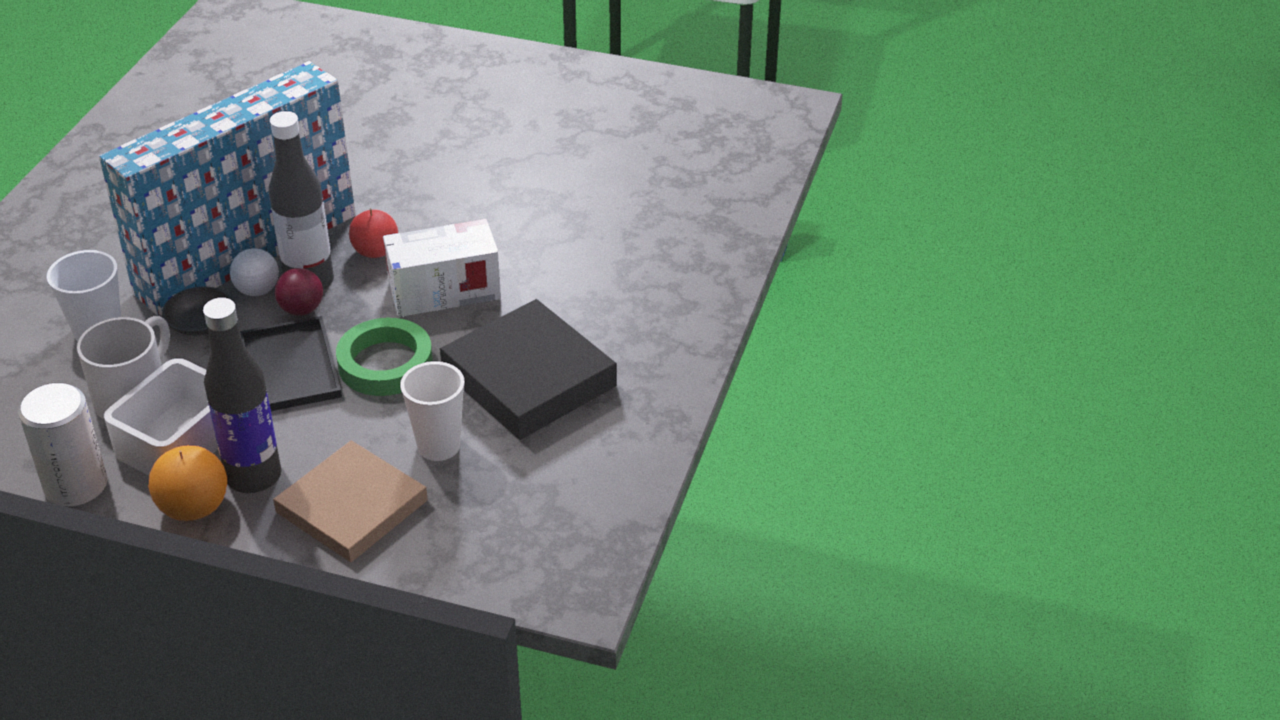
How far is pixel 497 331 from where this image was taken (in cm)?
197.6

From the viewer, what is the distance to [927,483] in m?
3.13

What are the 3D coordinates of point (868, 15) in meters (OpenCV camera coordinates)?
(0.574, -0.865, 4.349)

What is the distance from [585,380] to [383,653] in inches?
26.12

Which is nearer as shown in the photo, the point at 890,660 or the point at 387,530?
the point at 387,530

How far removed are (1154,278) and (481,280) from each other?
1.97m

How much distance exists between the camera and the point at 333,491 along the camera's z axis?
1.81m

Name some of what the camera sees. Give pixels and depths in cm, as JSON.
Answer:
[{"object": "box", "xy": [442, 267], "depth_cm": 201.9}, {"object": "mug", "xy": [120, 349], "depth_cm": 194.3}]

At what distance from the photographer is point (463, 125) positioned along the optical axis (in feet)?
7.71

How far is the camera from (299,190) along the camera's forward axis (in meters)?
1.99

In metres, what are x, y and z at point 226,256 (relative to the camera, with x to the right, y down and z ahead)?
(-0.496, -0.124, 2.076)

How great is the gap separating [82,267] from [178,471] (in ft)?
1.22

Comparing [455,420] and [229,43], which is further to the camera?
[229,43]

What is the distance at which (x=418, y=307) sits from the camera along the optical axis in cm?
204.8

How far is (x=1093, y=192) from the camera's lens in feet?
12.45

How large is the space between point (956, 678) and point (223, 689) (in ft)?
5.45

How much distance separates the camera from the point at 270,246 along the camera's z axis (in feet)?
6.95

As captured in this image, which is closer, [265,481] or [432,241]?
[265,481]
